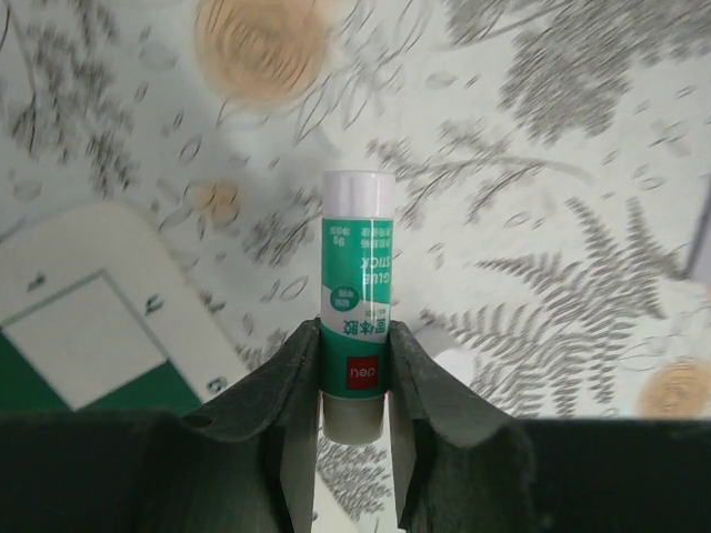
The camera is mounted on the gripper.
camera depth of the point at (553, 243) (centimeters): 19
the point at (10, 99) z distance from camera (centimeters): 14
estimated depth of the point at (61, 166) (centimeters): 15
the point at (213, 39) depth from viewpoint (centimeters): 14
